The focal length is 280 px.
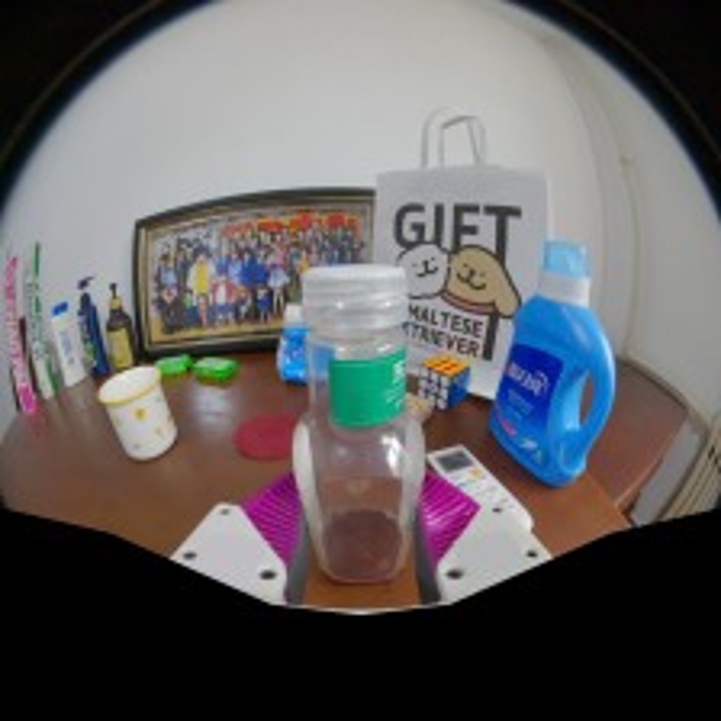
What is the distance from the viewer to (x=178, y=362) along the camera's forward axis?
474 millimetres

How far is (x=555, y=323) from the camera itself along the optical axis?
0.209 meters

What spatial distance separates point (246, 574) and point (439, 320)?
0.408 metres

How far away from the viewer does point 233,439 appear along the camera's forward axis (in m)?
0.309

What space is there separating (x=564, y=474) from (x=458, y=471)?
118mm

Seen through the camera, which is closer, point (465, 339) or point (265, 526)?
point (265, 526)

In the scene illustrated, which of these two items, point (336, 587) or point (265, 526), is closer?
point (265, 526)

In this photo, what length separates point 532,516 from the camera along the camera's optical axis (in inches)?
7.85

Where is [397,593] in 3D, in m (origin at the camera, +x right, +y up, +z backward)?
(0.026, -0.173, -0.150)

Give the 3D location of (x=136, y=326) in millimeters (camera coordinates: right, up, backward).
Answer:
(-524, 75, -490)

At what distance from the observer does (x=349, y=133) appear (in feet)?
1.697

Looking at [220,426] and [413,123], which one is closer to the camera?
[220,426]

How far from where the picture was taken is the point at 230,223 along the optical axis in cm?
50.9

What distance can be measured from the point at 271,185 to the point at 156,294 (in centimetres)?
36.6

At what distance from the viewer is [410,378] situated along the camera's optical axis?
0.461 meters

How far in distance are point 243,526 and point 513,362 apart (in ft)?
0.929

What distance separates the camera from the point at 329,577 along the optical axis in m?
0.163

